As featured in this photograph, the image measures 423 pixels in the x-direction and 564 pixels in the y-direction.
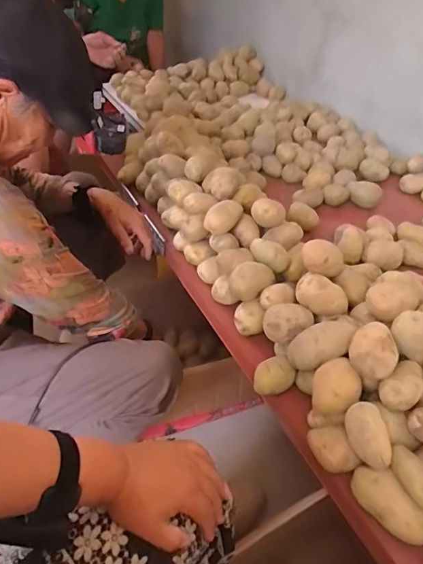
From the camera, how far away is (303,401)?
0.64 metres

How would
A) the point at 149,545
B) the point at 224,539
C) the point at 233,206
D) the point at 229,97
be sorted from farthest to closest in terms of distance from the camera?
the point at 229,97 → the point at 233,206 → the point at 224,539 → the point at 149,545

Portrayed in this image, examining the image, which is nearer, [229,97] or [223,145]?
[223,145]

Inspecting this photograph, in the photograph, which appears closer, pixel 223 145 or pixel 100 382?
pixel 100 382

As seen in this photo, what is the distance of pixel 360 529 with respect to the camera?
22.34 inches

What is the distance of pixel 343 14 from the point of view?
1.27 metres

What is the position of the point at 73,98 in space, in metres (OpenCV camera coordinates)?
(-0.260, -0.346, 0.812)

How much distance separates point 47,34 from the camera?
61.5cm

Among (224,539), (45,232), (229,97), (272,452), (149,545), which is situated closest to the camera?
(149,545)

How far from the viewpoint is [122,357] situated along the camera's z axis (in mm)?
722

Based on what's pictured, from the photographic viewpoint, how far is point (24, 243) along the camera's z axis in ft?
1.97

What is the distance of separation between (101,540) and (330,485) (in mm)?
310

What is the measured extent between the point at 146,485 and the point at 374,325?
351 mm

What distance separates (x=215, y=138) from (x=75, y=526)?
96.3 centimetres

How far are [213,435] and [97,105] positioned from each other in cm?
76.3

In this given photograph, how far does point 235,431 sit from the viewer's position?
3.434 ft

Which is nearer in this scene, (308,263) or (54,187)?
(308,263)

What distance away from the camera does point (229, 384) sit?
3.023 ft

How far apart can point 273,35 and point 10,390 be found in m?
1.42

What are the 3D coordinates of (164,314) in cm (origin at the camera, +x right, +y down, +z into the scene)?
(-14.7, 10.2, 135.8)

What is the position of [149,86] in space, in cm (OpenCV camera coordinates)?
(-20.4, -64.2, 141.6)

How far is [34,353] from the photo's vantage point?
715 mm

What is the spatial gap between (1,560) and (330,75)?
62.12 inches
